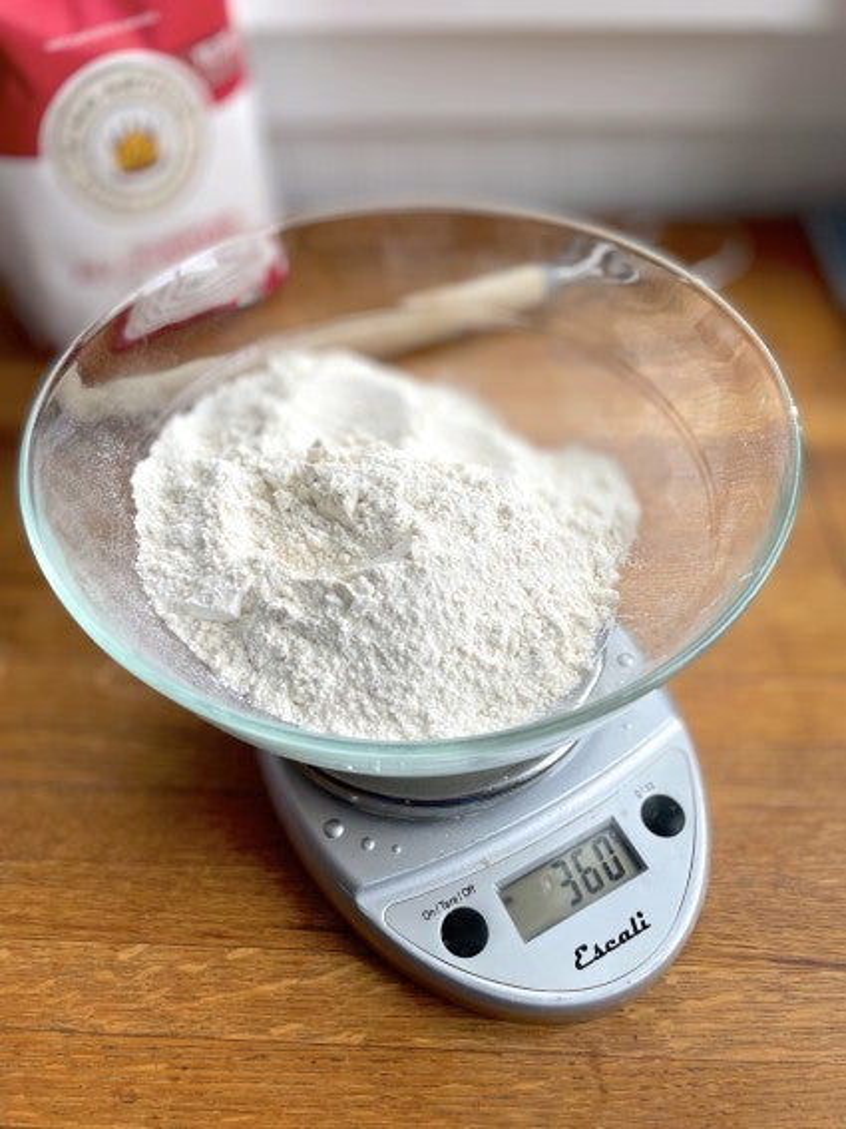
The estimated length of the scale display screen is 1.8 inches.
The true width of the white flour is 6.3 inches.
